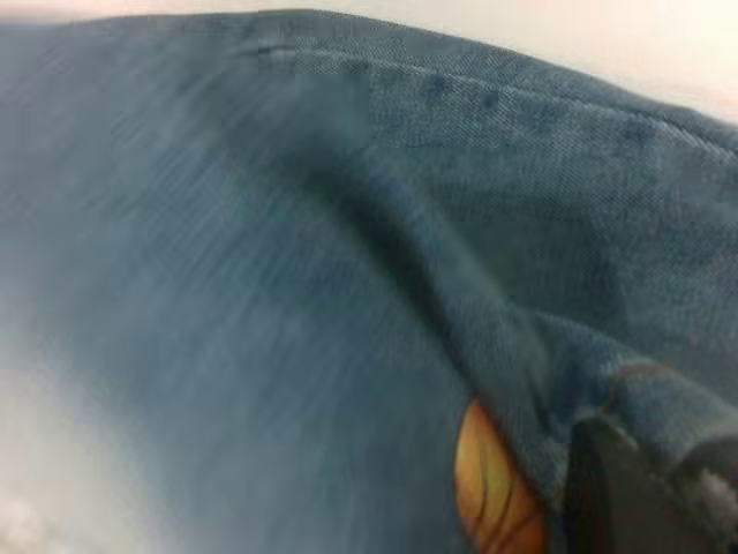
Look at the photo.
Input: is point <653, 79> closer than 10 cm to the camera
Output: nope
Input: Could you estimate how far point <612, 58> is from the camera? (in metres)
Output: 0.233 m
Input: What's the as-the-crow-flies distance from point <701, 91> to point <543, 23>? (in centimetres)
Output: 5.9 cm
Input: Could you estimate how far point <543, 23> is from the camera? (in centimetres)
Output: 24.6 cm
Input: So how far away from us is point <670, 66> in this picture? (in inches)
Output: 8.8 in
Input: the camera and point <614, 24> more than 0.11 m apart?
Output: yep
